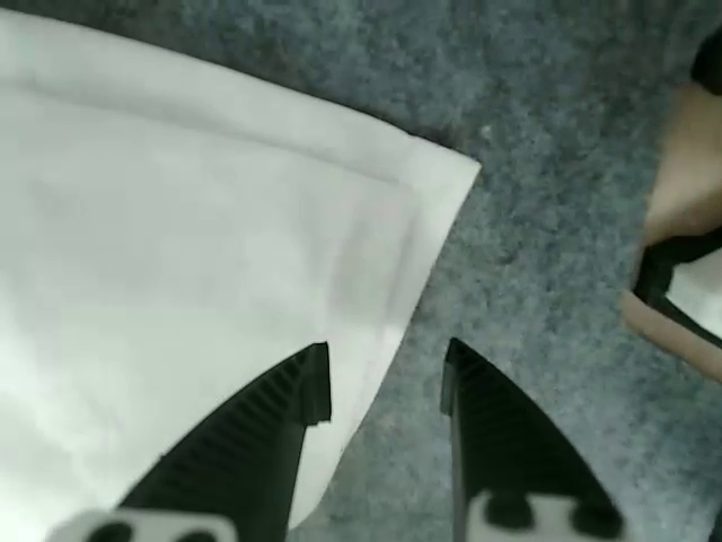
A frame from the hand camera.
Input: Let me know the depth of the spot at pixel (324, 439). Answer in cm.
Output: 15.7 centimetres
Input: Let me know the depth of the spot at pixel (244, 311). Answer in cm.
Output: 13.7 centimetres
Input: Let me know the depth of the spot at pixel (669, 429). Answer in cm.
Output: 15.7 centimetres
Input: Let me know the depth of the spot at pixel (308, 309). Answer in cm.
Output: 13.7 centimetres
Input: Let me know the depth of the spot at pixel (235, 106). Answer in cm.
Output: 11.4 centimetres
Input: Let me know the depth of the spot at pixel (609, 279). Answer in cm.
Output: 13.4 centimetres
